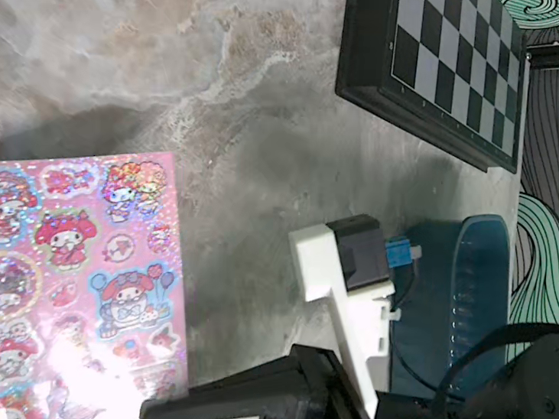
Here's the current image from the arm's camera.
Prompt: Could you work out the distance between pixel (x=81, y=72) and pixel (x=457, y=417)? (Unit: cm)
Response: 25.8 centimeters.

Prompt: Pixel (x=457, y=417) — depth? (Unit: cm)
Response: 28.2 centimeters.

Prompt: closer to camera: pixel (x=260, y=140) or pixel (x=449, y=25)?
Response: Pixel (x=260, y=140).

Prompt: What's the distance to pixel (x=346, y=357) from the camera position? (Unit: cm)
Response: 27.6 centimeters.

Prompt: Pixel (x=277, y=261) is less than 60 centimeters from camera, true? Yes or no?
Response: Yes.

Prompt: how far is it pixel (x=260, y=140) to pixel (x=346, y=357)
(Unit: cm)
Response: 14.7 centimeters.

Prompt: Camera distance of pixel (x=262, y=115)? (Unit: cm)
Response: 35.1 centimeters.

